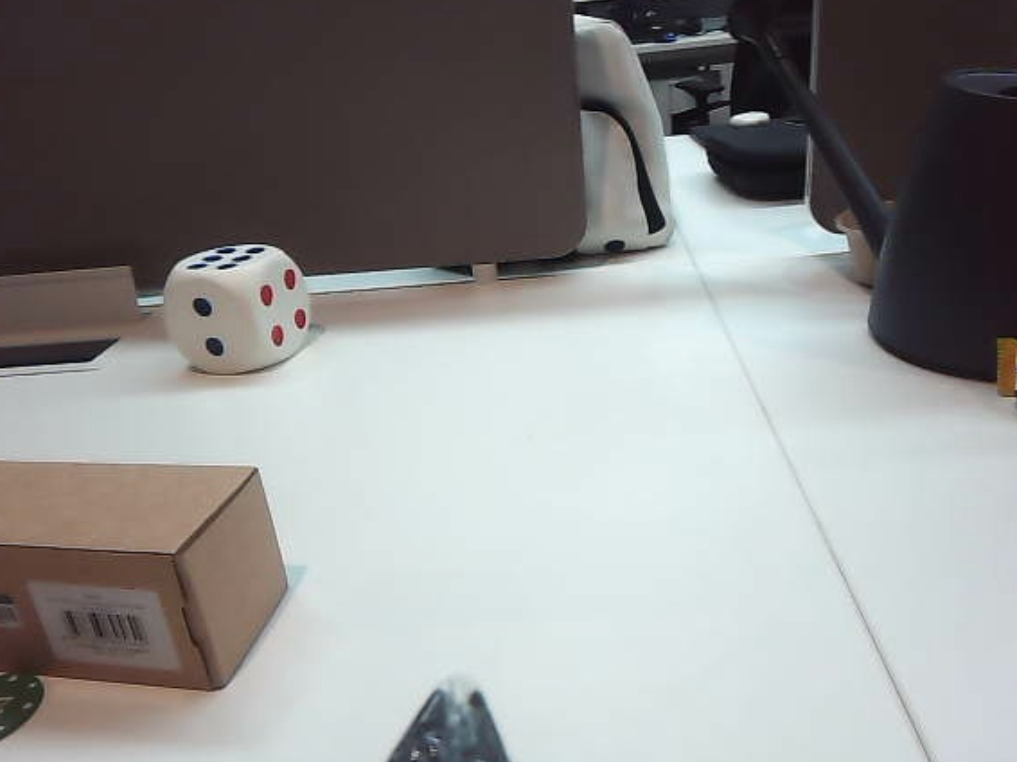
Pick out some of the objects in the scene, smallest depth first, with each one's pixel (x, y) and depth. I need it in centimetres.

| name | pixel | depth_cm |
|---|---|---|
| white dice | [230, 308] | 60.2 |
| white backpack | [627, 187] | 78.5 |
| black pouch | [768, 160] | 94.2 |
| black office chair | [703, 88] | 316.5 |

